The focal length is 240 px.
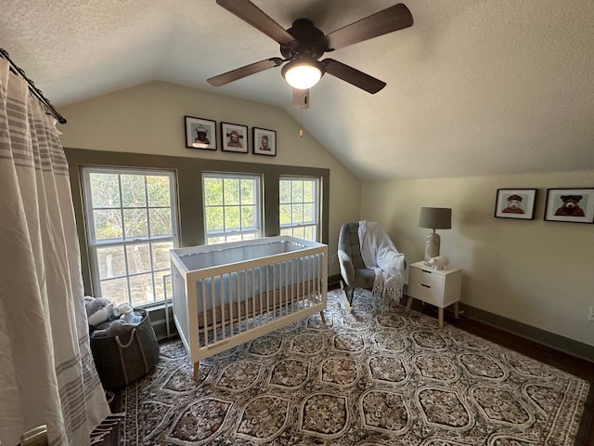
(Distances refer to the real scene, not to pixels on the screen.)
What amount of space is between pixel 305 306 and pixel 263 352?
60 centimetres

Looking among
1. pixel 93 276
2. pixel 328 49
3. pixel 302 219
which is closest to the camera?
pixel 328 49

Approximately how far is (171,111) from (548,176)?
11.5ft

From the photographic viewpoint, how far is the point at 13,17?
0.87m

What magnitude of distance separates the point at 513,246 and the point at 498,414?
1609mm

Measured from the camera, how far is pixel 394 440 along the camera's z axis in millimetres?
1382

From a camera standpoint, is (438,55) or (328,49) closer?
(328,49)

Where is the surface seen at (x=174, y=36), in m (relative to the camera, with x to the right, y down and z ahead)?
(-0.75, -1.15, 1.51)

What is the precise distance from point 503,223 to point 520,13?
1933 mm

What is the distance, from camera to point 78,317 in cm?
133

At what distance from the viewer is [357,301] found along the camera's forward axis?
315 centimetres

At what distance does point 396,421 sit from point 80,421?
1.73 metres

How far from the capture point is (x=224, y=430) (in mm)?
1456

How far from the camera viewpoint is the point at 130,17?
1.16 metres

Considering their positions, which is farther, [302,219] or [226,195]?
[302,219]

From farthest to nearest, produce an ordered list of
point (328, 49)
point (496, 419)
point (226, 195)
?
point (226, 195)
point (496, 419)
point (328, 49)

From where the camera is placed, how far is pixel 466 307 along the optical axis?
2.81m

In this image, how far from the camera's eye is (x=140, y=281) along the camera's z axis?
233 centimetres

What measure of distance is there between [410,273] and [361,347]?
3.61 feet

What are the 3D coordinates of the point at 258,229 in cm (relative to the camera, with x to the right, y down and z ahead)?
(-47, 7, 299)

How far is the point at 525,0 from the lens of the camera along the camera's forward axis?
1.16 m

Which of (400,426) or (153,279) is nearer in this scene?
(400,426)

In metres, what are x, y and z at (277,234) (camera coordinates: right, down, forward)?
(-0.25, 0.15, 3.10)
